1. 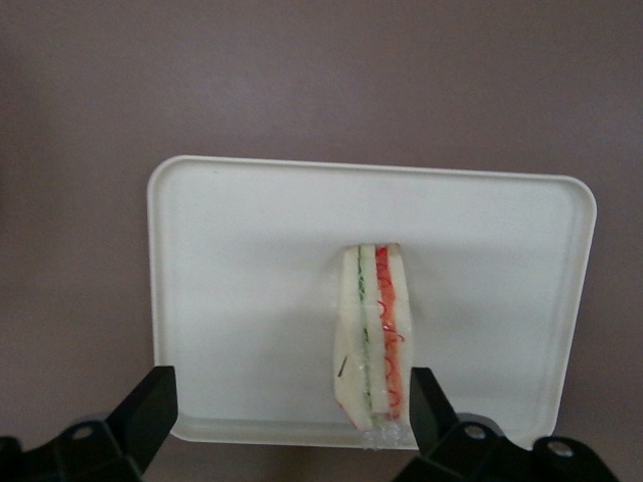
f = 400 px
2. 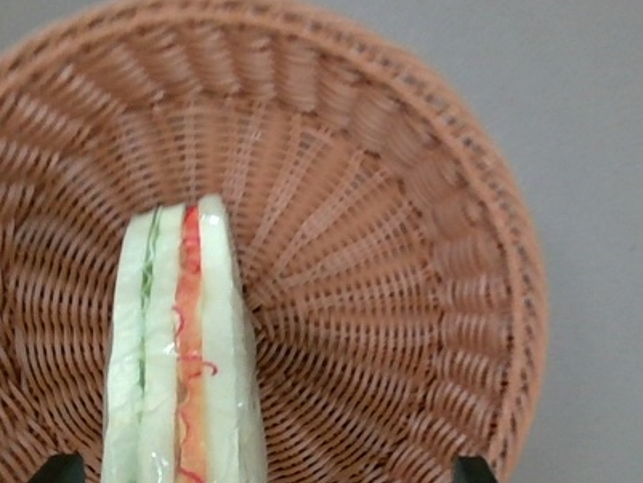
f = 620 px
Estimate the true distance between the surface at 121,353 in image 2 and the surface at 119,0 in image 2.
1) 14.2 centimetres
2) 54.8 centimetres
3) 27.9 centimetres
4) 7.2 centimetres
1
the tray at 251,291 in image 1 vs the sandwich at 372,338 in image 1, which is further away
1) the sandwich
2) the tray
2
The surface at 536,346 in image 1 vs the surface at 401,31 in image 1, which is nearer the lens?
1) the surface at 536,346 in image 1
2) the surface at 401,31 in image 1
2
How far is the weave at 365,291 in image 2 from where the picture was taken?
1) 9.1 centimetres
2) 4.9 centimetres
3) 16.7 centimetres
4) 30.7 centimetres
4
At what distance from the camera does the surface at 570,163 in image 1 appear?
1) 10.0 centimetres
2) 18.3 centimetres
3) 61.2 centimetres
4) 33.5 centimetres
4
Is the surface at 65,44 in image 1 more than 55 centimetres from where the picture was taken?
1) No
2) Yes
1
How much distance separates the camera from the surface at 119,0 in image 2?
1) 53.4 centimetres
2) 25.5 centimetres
2
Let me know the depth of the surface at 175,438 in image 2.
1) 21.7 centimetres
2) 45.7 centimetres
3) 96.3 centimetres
1
